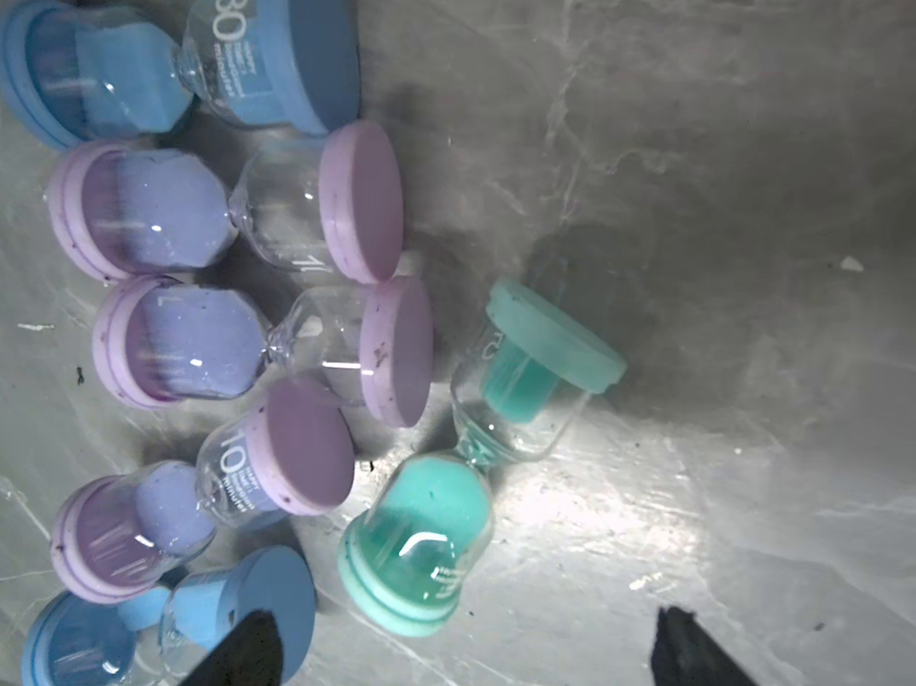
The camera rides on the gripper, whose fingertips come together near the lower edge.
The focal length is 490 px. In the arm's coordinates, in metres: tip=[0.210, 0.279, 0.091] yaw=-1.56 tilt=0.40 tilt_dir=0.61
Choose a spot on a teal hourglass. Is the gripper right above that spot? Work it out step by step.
Teal hourglass: at (477, 455)
Going straight down, the gripper lands at: (512, 480)
Gap right in the image: about -0.009 m
Gap up in the image: about 0.015 m
Image right, in the arm's axes = (cos(yaw), sin(yaw)) = (cos(-1.56), sin(-1.56)) = (0.011, -1.000)
Image up, in the arm's axes = (-sin(yaw), cos(yaw)) = (1.000, 0.011)
Move = gap right * image right + gap up * image up = -0.009 * (0.011, -1.000) + 0.015 * (1.000, 0.011) = (0.015, 0.009) m
New position = tip + move = (0.210, 0.279) + (0.015, 0.009) = (0.225, 0.288) m
Distance to move = sqrt(0.015^2 + 0.009^2) = 0.017 m
Lined up (within 0.02 m)? 0.017 < 0.02, so yes
